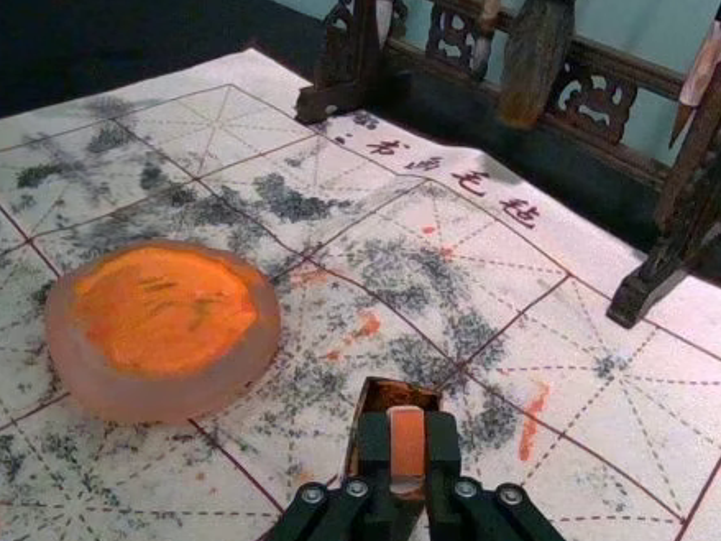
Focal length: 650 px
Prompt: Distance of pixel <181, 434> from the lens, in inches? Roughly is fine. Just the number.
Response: 10

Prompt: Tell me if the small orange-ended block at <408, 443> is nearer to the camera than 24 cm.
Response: yes

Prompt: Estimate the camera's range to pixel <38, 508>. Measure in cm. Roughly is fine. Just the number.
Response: 22

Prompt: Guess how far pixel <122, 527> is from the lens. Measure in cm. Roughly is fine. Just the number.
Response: 22

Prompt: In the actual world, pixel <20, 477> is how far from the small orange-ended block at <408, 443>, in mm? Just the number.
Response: 152

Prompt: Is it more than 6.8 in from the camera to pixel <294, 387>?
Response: yes

